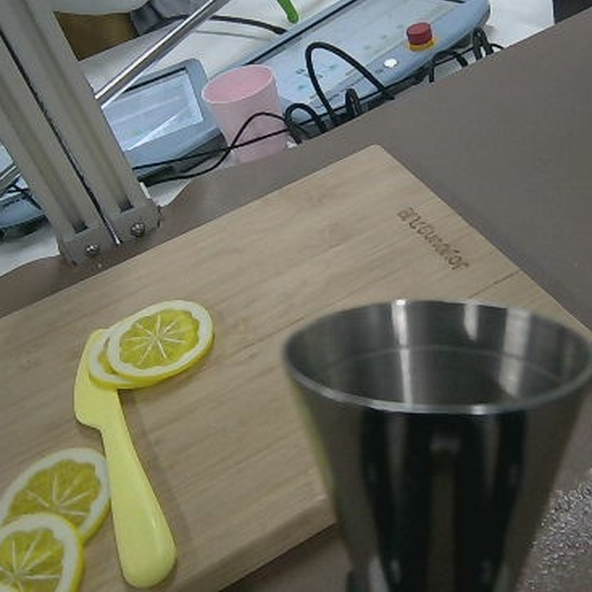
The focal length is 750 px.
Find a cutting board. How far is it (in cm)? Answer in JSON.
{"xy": [350, 236], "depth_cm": 45.9}
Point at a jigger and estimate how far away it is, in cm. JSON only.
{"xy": [412, 463], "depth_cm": 14.4}
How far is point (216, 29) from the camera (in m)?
1.111
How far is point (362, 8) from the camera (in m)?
1.004
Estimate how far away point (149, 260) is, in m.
0.485
